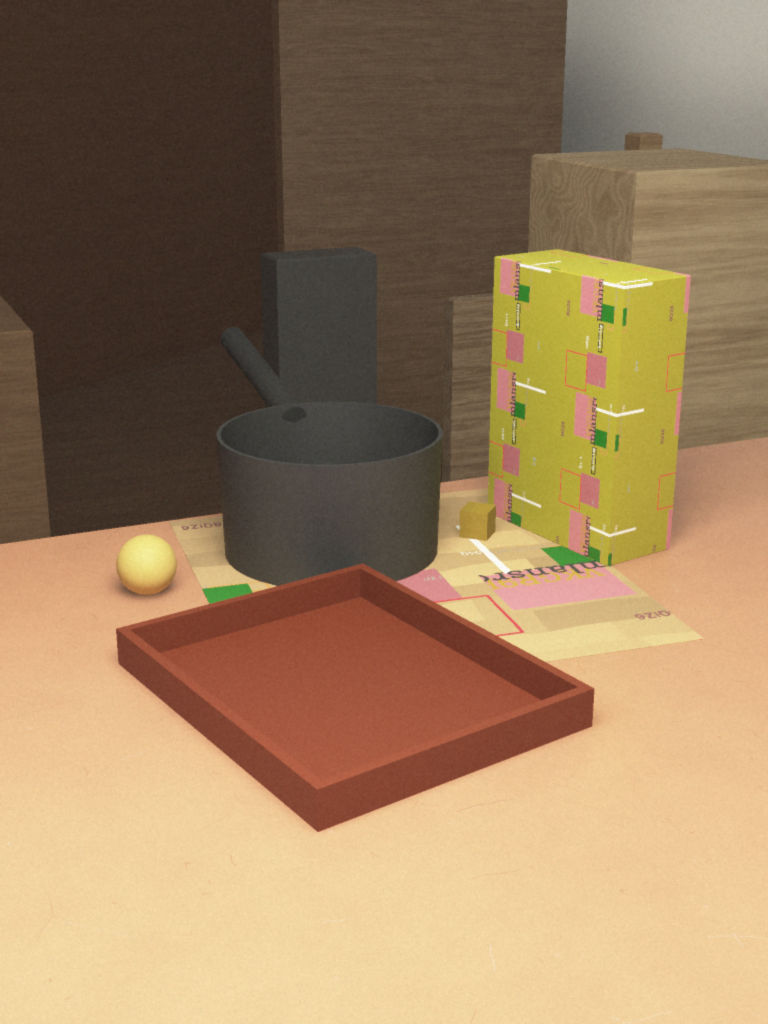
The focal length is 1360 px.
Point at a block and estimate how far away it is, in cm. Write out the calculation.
Position in the image: (477, 521)
Edge pixels: (475, 539), (479, 503)
Apparent span = √((479 − 475)² + (539 − 503)²) = 36 px
Real span ≈ 2.9 cm
Distance = focal length × real span ÷ apparent span = 1360 × 2.9 ÷ 36 = 109.6 cm
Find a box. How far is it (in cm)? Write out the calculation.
Position in the image: (586, 400)
Edge pixels: (570, 549), (593, 256)
Apparent span = √((593 − 570)² + (549 − 256)²) = 294 px
Real span ≈ 22.5 cm
Distance = focal length × real span ÷ apparent span = 1360 × 22.5 ÷ 294 = 104.1 cm
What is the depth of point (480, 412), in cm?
266.4
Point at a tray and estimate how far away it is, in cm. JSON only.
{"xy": [351, 690], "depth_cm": 82.5}
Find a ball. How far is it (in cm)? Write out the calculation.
Position in the image: (146, 564)
Edge pixels: (116, 565), (176, 565)
Apparent span = 176 − 116 = 60 px
Real span ≈ 4.2 cm
Distance = focal length × real span ÷ apparent span = 1360 × 4.2 ÷ 60 = 95.2 cm
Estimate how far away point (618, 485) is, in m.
1.002
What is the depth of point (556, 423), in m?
1.037
